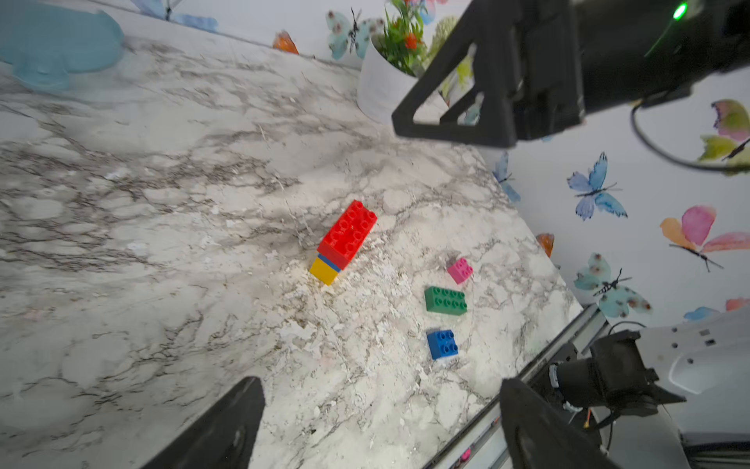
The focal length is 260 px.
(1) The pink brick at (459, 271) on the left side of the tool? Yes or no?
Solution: no
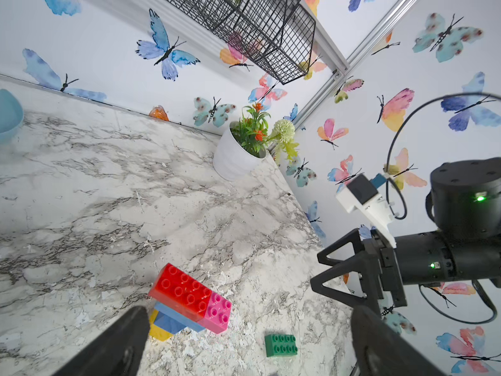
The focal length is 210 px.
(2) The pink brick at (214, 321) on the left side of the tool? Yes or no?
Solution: yes
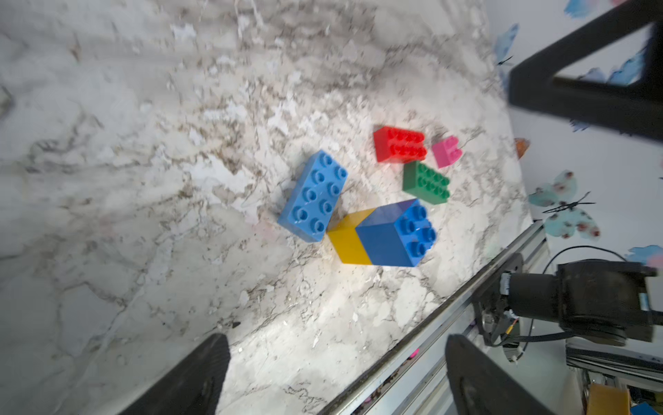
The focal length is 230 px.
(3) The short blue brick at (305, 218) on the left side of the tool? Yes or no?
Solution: yes
